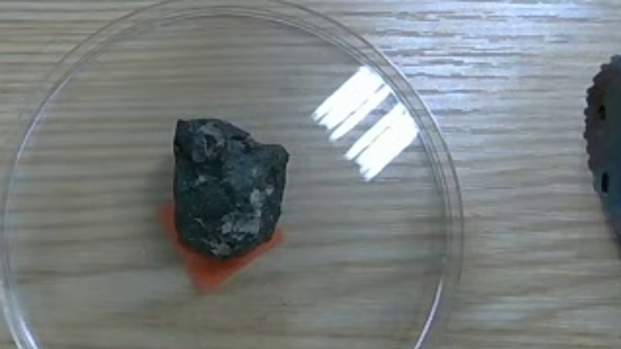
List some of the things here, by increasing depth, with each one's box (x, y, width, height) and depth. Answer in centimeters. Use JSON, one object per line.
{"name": "black rock", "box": [173, 119, 115, 140], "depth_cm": 14.5}
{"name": "orange paper piece", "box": [160, 203, 122, 89], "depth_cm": 16.0}

